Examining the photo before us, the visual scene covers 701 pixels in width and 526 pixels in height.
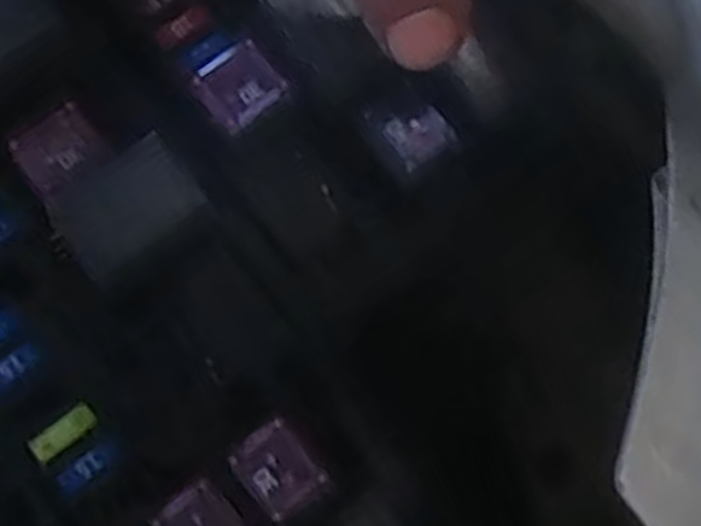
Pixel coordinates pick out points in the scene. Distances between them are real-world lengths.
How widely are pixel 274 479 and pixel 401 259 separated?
4.8cm

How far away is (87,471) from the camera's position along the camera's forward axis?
15.7cm

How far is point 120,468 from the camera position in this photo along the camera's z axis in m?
0.16

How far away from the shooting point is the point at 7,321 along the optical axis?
161 millimetres

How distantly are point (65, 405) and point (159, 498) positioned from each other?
0.075 ft

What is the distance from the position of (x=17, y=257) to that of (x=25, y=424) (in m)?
0.03

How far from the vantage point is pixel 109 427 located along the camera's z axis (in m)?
0.16

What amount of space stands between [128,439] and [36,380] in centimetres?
1.9

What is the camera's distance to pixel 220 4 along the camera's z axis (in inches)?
7.03

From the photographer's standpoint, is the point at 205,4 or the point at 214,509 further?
the point at 205,4

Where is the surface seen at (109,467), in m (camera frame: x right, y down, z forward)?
(-0.041, 0.034, 0.157)

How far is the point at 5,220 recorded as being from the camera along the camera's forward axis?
6.45 inches

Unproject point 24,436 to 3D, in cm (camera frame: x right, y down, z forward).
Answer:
(-5.5, 2.9, 15.8)

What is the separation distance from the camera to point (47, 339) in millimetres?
162

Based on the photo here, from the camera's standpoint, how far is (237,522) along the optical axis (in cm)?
15.5

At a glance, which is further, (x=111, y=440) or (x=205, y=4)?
(x=205, y=4)

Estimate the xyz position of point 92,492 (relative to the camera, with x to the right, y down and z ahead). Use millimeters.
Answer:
(-43, 38, 156)

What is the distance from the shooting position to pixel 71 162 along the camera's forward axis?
0.541 feet

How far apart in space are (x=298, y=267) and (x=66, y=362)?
0.145 feet
